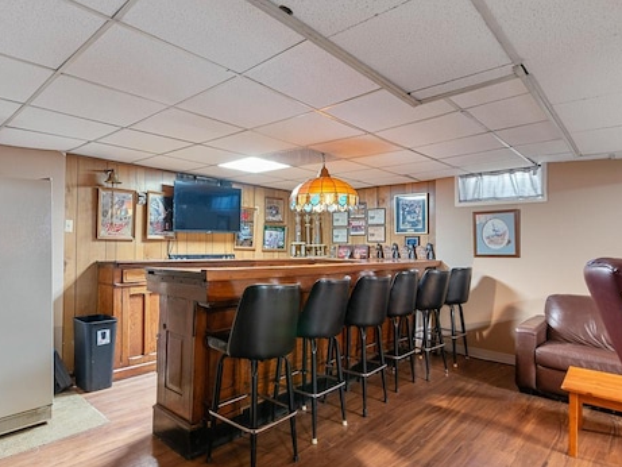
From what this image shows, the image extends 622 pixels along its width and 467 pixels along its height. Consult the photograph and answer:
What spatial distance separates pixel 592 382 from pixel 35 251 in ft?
13.3

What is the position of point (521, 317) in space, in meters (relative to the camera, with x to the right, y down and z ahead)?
(2.41, 0.99, 4.82)

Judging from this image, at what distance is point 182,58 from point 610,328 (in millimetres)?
2330

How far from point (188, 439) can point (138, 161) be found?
2.96m

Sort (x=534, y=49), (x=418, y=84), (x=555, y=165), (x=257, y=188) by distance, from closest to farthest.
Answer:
(x=534, y=49)
(x=418, y=84)
(x=555, y=165)
(x=257, y=188)

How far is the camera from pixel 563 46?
1.95 m

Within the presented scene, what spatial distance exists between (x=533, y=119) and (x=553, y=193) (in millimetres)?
2001

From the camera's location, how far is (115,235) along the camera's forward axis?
4126 mm

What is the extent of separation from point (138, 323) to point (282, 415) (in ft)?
6.20

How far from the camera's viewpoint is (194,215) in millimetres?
4789

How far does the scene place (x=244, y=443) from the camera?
8.56ft

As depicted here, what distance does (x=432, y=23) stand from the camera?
1724mm

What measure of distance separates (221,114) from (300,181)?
290cm

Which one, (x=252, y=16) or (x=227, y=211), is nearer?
(x=252, y=16)

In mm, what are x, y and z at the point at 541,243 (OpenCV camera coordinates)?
(2575, 123, 4749)

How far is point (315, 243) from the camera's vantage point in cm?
660

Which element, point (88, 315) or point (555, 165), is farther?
point (555, 165)

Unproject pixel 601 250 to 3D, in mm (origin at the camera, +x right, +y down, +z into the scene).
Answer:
(2979, 184, 4425)

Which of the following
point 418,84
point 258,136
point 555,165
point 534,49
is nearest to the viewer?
point 534,49

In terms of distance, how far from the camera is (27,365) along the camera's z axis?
2.60m

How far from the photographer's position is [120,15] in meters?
1.53

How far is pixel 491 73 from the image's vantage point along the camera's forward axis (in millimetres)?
2232

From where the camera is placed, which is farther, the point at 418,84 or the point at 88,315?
the point at 88,315
